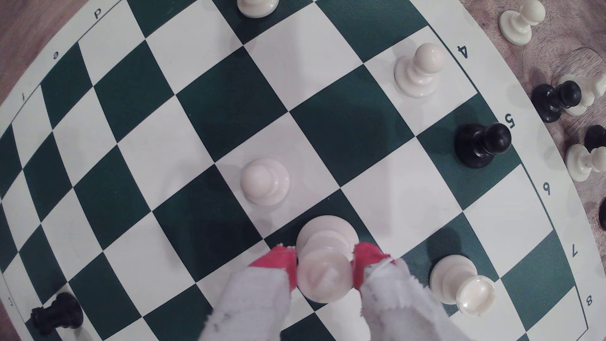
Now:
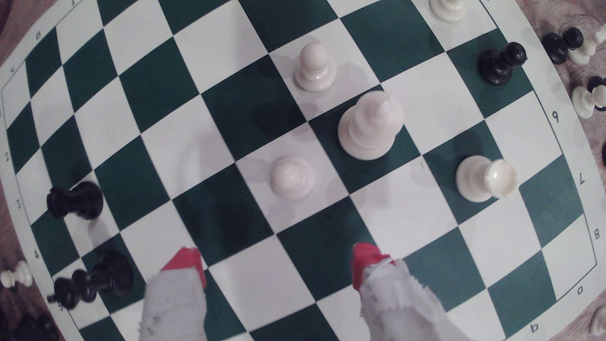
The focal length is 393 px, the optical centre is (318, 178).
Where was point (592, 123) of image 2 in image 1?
[589, 183]
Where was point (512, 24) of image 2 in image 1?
[495, 84]
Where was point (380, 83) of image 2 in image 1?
[338, 187]
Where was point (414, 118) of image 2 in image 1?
[380, 223]
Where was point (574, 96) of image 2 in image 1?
[569, 159]
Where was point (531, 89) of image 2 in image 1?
[519, 162]
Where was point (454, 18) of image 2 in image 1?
[425, 92]
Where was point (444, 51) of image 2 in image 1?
[414, 136]
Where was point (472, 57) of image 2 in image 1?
[447, 138]
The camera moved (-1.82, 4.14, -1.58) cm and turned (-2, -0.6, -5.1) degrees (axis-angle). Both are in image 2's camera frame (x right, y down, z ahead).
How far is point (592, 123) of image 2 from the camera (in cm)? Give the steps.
In image 1: (589, 183)
Lens distortion: too large to triangulate
Estimated depth ≈ 16.6 cm
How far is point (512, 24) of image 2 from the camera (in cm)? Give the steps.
In image 1: (495, 84)
Lens distortion: too large to triangulate
Estimated depth ≈ 16.6 cm
